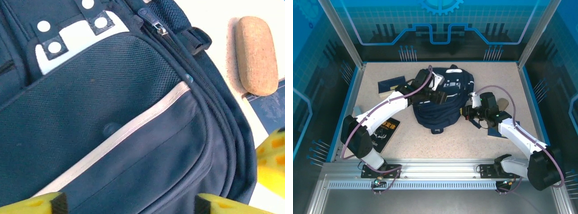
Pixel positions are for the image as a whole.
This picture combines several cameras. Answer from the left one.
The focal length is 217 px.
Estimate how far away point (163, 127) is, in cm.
18.0
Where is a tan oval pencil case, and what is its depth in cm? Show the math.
Position in the image: (255, 55)
Edges: (236, 58), (275, 53)
Size in the image = √((275 - 236)² + (58 - 53)²) = 39 px
Physical size ≈ 6.5 cm
Depth = focal length × physical size / size in the image = 217 × 6.5 / 39 = 36.2 cm
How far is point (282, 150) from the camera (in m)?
0.167
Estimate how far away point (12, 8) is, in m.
0.251
